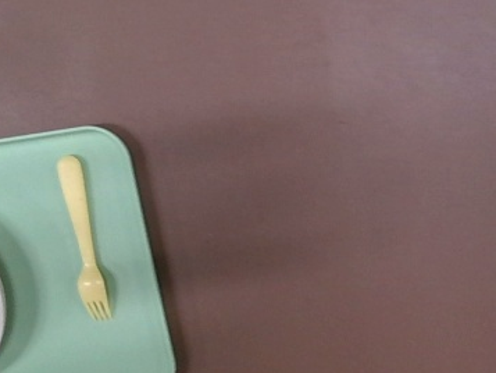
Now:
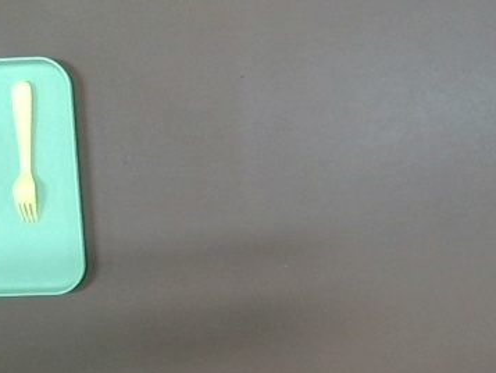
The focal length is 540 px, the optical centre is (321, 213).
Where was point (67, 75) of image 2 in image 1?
[122, 143]
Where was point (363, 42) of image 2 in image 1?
[495, 62]
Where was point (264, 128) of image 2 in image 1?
[375, 183]
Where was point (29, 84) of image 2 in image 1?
[78, 158]
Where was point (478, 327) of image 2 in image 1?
out of view
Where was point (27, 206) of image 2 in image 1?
[97, 304]
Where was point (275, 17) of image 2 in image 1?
[379, 41]
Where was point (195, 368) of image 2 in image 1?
out of view
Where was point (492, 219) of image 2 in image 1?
out of view
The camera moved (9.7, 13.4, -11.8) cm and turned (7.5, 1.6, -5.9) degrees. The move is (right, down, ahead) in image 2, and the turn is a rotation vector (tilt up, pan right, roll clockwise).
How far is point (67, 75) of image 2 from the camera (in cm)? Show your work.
Match in image 1: (122, 143)
Lens distortion: small
Without the rotation = (122, 143) rotated by (-7.5, -1.6, 5.9) degrees = (112, 193)
Shift in y = 193 - 75 = 118 px
Pixels from centre = 193 - 213 = -20 px
Depth = (focal length · move down - pixels from centre · move ahead) / shift = (540 · 13.4 - (-20) · (-11.8)) / 118 = (7236 - 236) / 118 = 7000 / 118 = 59.3 cm
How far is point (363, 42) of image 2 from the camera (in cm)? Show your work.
Match in image 1: (495, 62)
Lens distortion: small
Without the rotation = (495, 62) rotated by (-7.5, -1.6, 5.9) degrees = (485, 154)
Shift in x = 485 - 363 = 122 px
Pixels from centre = 485 - 321 = 164 px
Depth = (focal length · move right - pixels from centre · move ahead) / shift = (540 · 9.7 - 164 · (-11.8)) / 122 = (5238 - (-1935.2)) / 122 = 7173.2 / 122 = 58.8 cm
